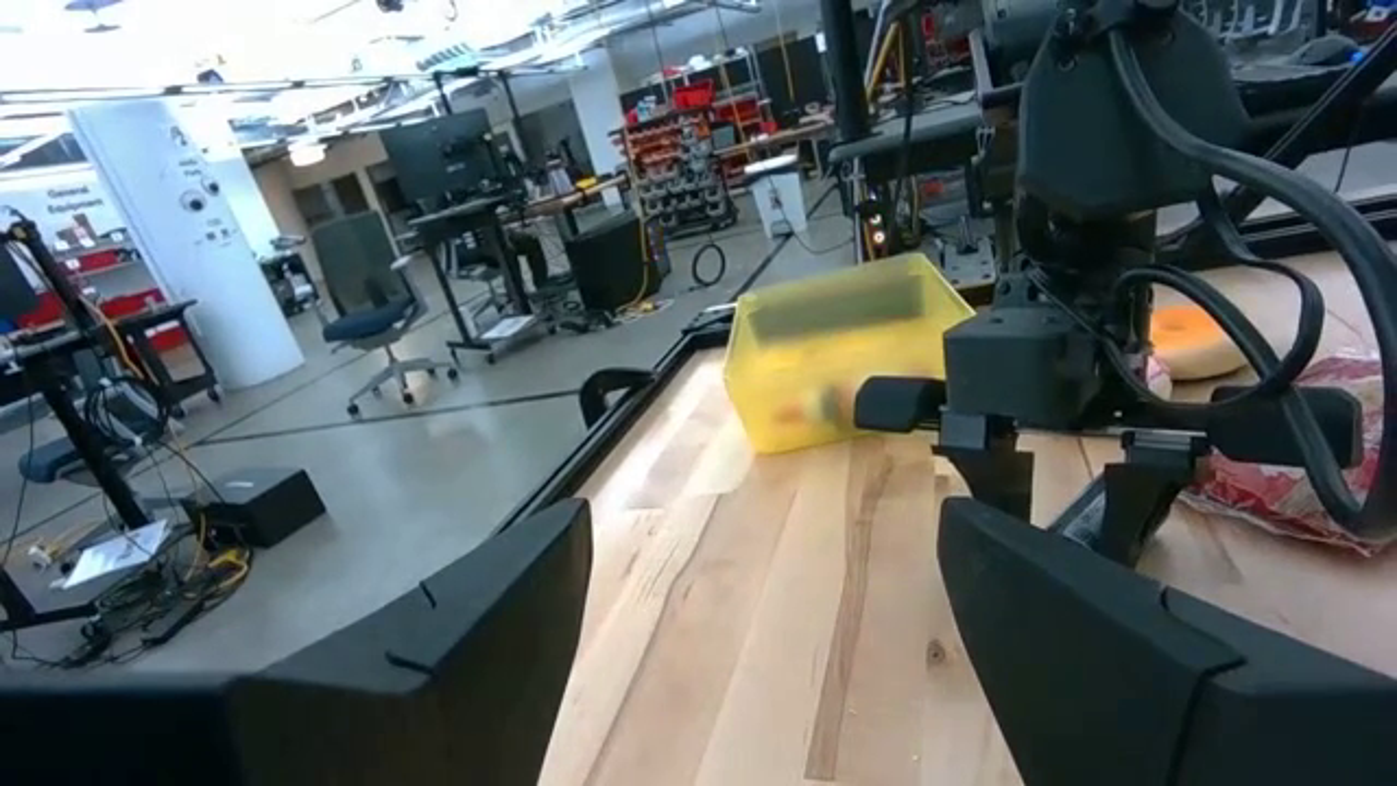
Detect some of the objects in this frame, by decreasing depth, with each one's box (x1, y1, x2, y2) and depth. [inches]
1. white trash bin: [744, 153, 808, 238]; 224.2 in
2. metal shelving rack: [618, 107, 738, 238]; 220.4 in
3. red storage bin: [672, 81, 716, 109]; 210.5 in
4. office chair: [454, 234, 509, 319]; 195.3 in
5. black box: [565, 214, 670, 312]; 190.1 in
6. standing desk: [408, 196, 539, 362]; 178.3 in
7. office chair: [312, 212, 458, 417]; 176.1 in
8. computer monitor: [380, 109, 504, 203]; 172.3 in
9. black box: [181, 467, 325, 548]; 114.1 in
10. computer monitor: [0, 242, 39, 323]; 99.8 in
11. yellow plastic bin: [725, 253, 974, 454]; 28.6 in

